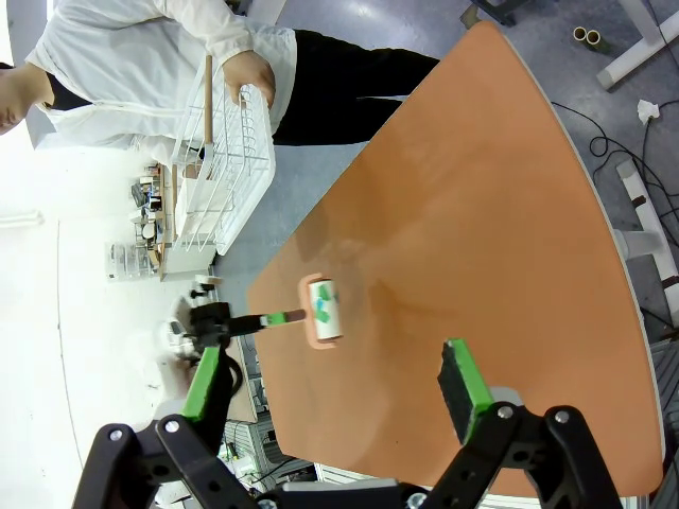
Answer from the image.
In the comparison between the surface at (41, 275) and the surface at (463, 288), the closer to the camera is the surface at (463, 288).
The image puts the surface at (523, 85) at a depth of 0.398 metres.
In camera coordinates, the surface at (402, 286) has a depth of 0.632 metres.
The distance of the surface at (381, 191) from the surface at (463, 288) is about 0.248 metres.
